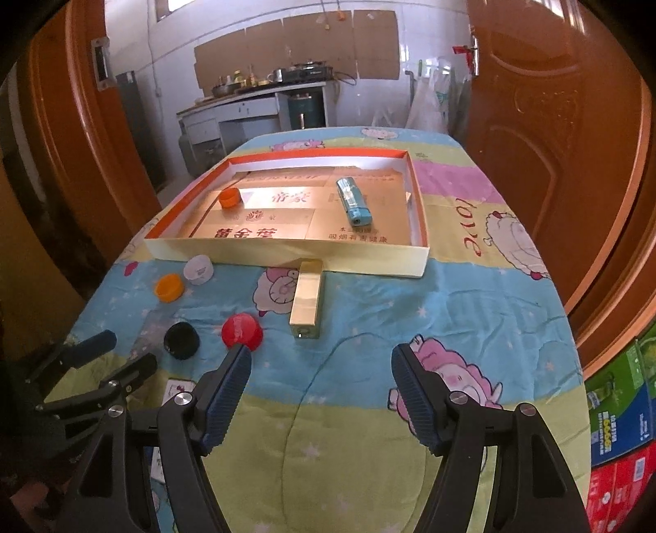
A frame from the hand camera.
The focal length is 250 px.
Operator: In three-dimensional space, how far apart are point (453, 193) and point (468, 169) in cm? Digits only.
Robot: 12.4
Operator: Need depth of point (317, 254) from the camera. In cm, please. Digits only.
Robot: 20.3
Operator: For the log: distance between point (177, 374) and point (480, 135) in cm? Digits only.
Robot: 110.8
